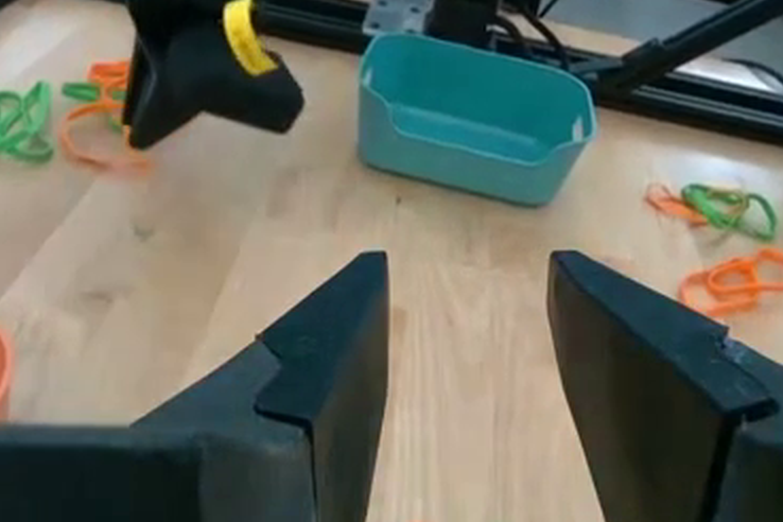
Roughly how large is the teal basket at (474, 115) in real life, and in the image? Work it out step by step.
Physical size ≈ 14.2 cm
Edges: (358, 91), (583, 147)
Size in the image = √((583 - 358)² + (147 - 91)²) = 232 px
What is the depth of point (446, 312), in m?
0.363
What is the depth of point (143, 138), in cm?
38.7
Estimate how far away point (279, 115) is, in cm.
32.7
